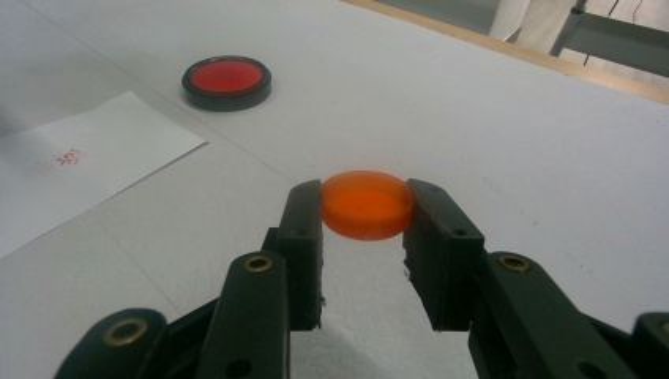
### At what distance from the camera does the flat orange round cap at pixel (366, 204) appear? A rough figure will do. Say it as you would aloud.
eight centimetres

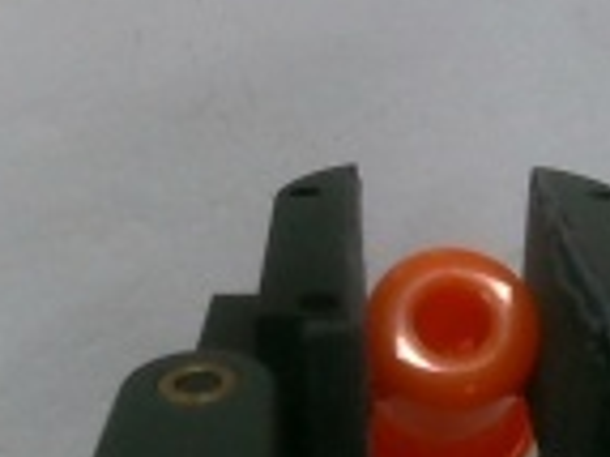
### At what distance from the camera does the spot at pixel (548, 219) appear? A rough figure will do. Say it as you would aloud.
ten centimetres

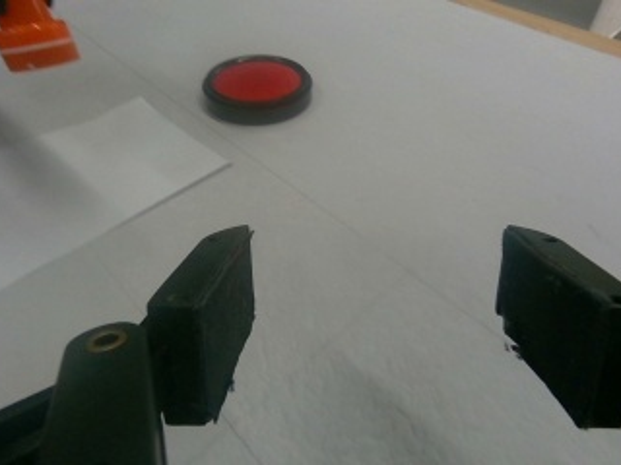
### At what distance from the camera does the paper at pixel (74, 183) appear? A rough figure will do. Say it as you would aloud.
twenty-two centimetres

